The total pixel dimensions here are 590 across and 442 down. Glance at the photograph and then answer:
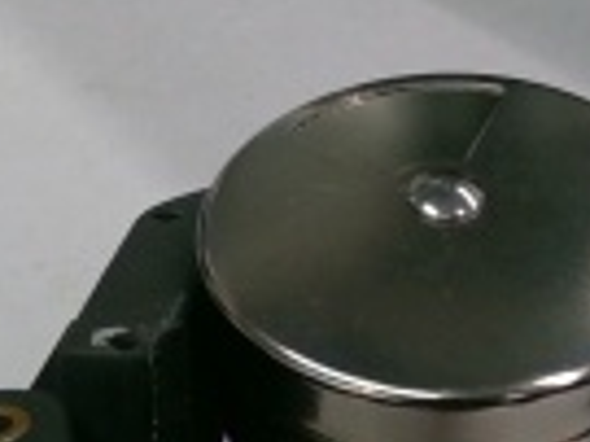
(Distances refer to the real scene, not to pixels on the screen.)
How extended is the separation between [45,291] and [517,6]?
5.75 inches

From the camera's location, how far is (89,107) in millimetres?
237

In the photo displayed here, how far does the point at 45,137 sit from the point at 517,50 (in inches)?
4.65

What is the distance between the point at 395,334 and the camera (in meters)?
0.06

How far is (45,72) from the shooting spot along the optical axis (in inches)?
9.92

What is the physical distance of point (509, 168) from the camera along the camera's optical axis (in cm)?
7.3

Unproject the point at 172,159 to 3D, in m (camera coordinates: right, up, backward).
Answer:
(-0.028, 0.014, -0.218)

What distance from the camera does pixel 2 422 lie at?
6.5 centimetres

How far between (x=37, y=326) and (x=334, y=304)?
0.429 feet

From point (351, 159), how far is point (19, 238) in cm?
14.2

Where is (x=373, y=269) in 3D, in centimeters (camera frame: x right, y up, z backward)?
(0.6, -0.3, -6.6)

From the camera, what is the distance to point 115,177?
0.21 m

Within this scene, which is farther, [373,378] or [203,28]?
[203,28]

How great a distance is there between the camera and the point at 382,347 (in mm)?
61

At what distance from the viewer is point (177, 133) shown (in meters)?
0.23

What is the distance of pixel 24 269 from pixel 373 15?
118mm

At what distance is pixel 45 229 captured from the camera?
0.20 m

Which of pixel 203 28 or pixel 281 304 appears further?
pixel 203 28

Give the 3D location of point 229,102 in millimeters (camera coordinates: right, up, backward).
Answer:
(-16, 29, -233)
